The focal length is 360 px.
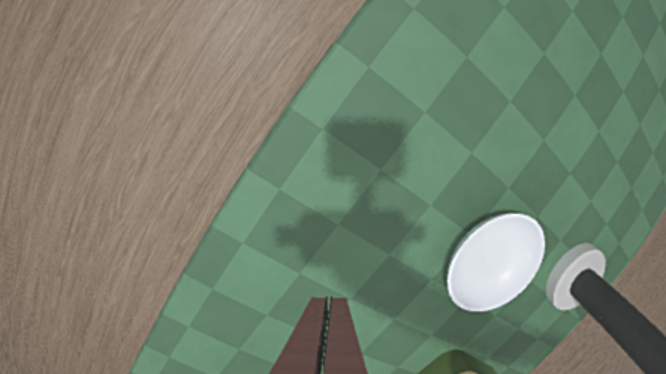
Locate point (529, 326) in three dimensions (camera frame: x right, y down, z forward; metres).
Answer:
(0.257, 0.183, 0.398)

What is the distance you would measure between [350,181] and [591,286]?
0.306 m

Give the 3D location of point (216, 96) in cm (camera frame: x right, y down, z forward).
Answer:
(-35.2, -27.4, 102.5)

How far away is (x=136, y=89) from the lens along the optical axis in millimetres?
975

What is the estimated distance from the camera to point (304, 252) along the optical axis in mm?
307

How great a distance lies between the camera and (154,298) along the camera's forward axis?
4.102ft

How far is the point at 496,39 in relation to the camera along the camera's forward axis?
261 millimetres

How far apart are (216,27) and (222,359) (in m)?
0.920

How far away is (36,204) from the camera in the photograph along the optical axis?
1.040 metres

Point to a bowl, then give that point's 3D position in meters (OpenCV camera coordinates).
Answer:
(496, 262), at (0.168, 0.078, 0.340)

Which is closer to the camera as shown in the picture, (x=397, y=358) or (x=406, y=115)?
(x=406, y=115)

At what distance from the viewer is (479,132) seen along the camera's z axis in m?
0.289

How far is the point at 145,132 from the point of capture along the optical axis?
40.47 inches

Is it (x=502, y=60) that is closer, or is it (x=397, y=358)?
(x=502, y=60)

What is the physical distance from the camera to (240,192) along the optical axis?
27.9 cm

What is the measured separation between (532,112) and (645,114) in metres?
0.194

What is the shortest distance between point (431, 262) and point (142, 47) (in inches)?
40.56
